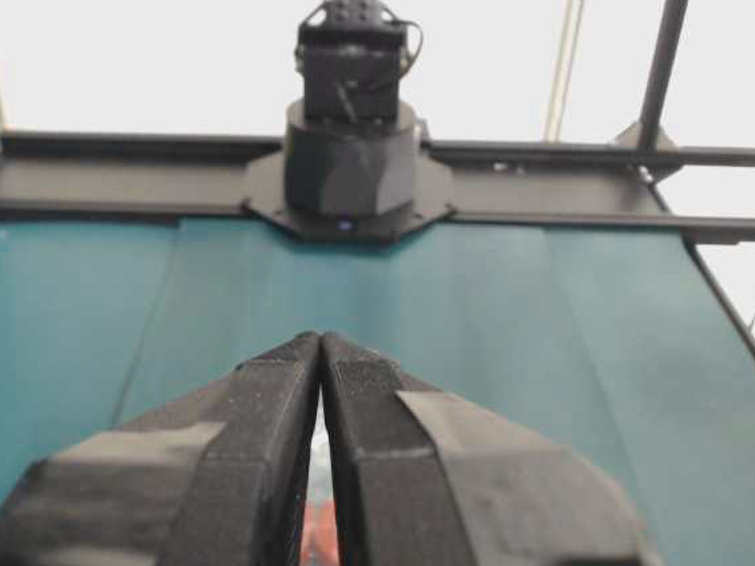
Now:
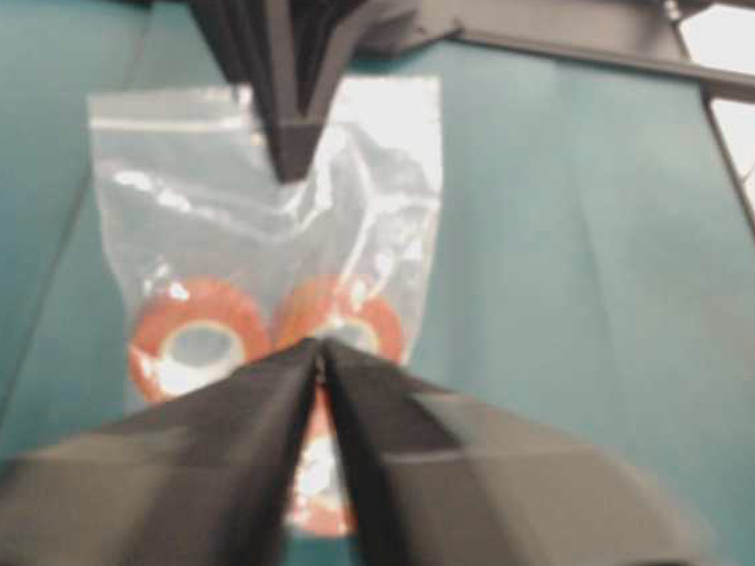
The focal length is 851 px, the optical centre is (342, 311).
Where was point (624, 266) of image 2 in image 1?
[632, 393]
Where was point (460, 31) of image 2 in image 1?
[454, 213]
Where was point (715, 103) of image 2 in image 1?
[698, 247]
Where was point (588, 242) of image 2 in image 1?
[595, 376]
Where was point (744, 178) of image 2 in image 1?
[737, 307]
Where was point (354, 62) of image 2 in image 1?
[360, 248]
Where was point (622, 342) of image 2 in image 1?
[638, 461]
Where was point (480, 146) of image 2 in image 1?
[483, 305]
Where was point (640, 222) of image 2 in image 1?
[642, 354]
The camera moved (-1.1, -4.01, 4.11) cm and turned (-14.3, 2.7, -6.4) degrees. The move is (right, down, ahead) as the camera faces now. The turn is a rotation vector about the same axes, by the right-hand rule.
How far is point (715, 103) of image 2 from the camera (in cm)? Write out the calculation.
Same point in image 1: (698, 247)
Lens distortion: small
Corrected for the turn = (698, 247) rotated by (14.3, -2.7, 6.4) degrees = (684, 69)
Parallax in y = 69 − 103 = -34 px
Pixels from centre = 69 − 311 = -242 px
Depth = (focal length × move down − pixels from centre × move ahead) / parallax = (851 × (-4.01) − (-242) × 4.11) / (-34) = (-3412.51 − (-994.62)) / (-34) = -2417.89 / (-34) = 71.1 cm
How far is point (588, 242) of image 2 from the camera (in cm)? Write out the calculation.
Same point in image 1: (595, 376)
Lens distortion: small
Corrected for the turn = (595, 376) rotated by (14.3, -2.7, 6.4) degrees = (557, 189)
Parallax in y = 189 − 242 = -53 px
Pixels from centre = 189 − 311 = -122 px
Depth = (focal length × move down − pixels from centre × move ahead) / parallax = (851 × (-4.01) − (-122) × 4.11) / (-53) = (-3412.51 − (-501.42)) / (-53) = -2911.09 / (-53) = 54.9 cm
